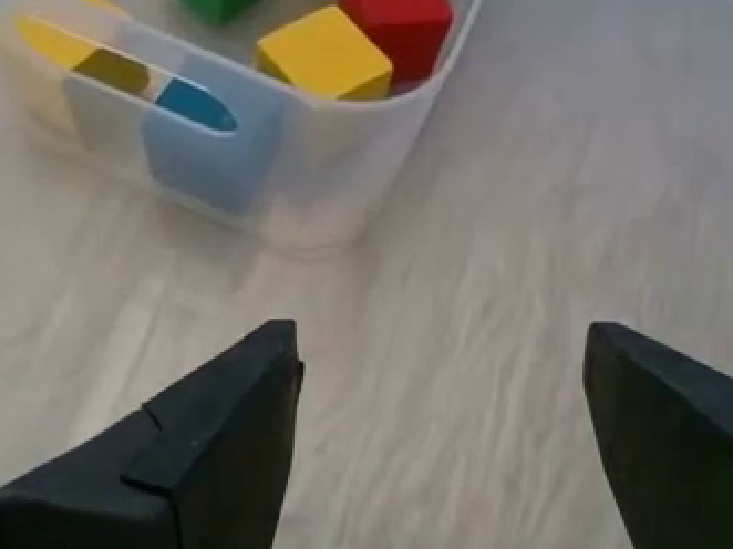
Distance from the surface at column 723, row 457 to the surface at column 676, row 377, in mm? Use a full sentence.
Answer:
Going straight from the surface at column 676, row 377 to the surface at column 723, row 457 covers 14 mm.
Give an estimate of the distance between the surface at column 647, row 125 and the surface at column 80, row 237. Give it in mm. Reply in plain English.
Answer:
Straight-line distance, the surface at column 647, row 125 to the surface at column 80, row 237: 199 mm.
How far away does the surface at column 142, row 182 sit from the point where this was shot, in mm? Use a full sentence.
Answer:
The range from the camera to the surface at column 142, row 182 is 215 mm.
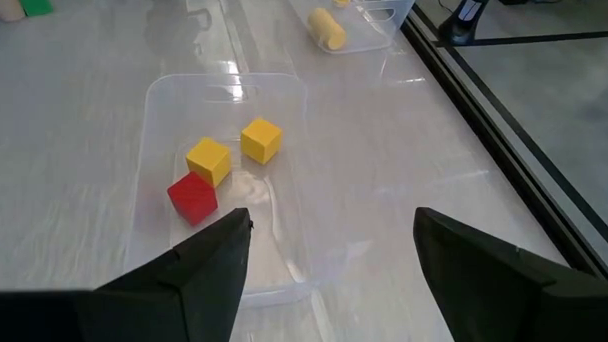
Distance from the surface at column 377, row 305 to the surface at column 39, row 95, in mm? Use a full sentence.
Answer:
Going straight from the surface at column 39, row 95 to the surface at column 377, row 305 covers 417 mm.
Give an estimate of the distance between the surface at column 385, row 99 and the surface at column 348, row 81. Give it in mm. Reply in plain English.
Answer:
Straight-line distance, the surface at column 385, row 99 to the surface at column 348, row 81: 56 mm.
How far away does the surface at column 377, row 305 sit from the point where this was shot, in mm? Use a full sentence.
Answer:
The range from the camera to the surface at column 377, row 305 is 275 mm.
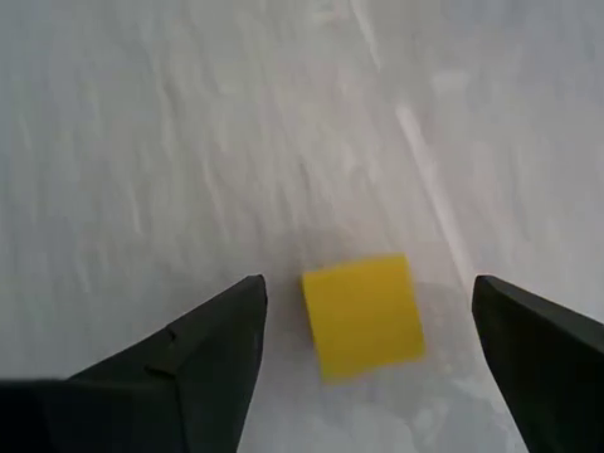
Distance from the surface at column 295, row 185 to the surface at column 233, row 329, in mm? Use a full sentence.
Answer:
Going straight from the surface at column 233, row 329 to the surface at column 295, row 185 covers 75 mm.
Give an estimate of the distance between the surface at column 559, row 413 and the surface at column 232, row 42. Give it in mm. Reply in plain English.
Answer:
Straight-line distance, the surface at column 559, row 413 to the surface at column 232, row 42: 150 mm.
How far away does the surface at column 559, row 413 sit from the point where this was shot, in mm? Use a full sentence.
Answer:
The range from the camera to the surface at column 559, row 413 is 68 mm.
